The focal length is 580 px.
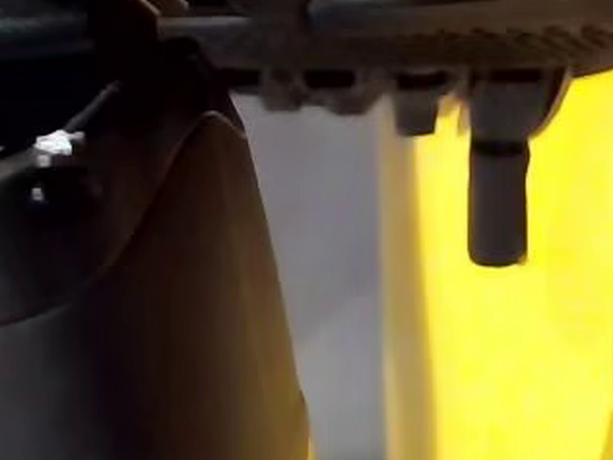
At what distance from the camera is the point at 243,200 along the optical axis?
0.08 meters

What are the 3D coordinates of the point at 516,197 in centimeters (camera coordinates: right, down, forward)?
(4.4, -0.7, 12.0)

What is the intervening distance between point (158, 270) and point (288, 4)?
3.7 centimetres

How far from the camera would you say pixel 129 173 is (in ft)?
0.18

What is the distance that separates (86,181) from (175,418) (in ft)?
0.09

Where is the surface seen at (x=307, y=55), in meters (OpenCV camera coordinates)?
(0.000, -0.026, 0.086)

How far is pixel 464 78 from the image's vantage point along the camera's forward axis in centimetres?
9.8

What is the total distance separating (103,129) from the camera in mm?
54

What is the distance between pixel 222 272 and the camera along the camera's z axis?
0.225 ft

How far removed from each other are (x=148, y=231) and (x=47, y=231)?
10 millimetres

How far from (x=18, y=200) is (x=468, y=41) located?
0.200 feet

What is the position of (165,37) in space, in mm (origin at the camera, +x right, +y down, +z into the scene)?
(-19, -26, 78)

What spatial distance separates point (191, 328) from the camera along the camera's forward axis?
0.06 m

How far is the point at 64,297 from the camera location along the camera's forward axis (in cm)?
5.1

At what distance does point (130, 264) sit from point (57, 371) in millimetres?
11

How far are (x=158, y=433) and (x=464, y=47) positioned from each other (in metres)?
0.06

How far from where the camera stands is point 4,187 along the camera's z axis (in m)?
0.04

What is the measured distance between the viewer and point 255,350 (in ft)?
0.25
